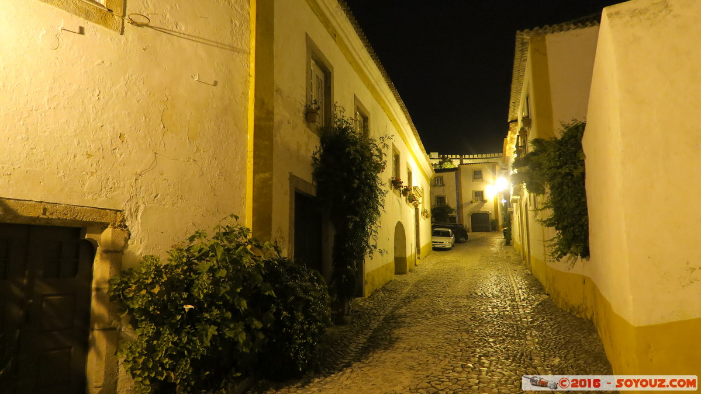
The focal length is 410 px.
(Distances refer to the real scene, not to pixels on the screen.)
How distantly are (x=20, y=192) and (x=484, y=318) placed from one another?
7006 mm

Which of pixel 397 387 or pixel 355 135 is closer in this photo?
pixel 397 387

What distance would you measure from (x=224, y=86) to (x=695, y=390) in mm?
5538

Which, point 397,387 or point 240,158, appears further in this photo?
point 240,158

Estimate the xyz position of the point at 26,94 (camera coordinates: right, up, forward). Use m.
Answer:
(-2.87, 0.91, 3.66)

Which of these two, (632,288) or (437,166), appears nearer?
(632,288)

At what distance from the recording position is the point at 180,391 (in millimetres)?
4047

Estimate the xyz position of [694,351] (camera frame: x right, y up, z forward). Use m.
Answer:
(2.53, -1.14, 3.04)

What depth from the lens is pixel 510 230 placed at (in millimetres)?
24531

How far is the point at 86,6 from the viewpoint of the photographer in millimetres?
4074

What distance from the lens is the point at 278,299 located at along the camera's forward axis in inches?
186

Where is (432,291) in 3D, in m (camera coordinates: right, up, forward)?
(2.12, -2.46, 10.72)

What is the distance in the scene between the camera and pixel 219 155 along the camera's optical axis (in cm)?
520

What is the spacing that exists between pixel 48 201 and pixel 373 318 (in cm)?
577

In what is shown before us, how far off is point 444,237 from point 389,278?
11.5m

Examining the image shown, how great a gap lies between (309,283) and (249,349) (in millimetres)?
1235

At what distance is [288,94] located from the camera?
6578 mm

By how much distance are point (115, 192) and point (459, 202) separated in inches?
1411

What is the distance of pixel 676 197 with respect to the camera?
10.2 feet

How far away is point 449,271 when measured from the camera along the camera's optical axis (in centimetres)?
1458

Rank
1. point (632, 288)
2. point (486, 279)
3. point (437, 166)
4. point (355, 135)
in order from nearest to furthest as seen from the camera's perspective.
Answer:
point (632, 288), point (355, 135), point (486, 279), point (437, 166)

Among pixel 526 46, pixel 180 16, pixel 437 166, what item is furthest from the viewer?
pixel 437 166

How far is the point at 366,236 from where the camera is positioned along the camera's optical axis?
8.07 meters
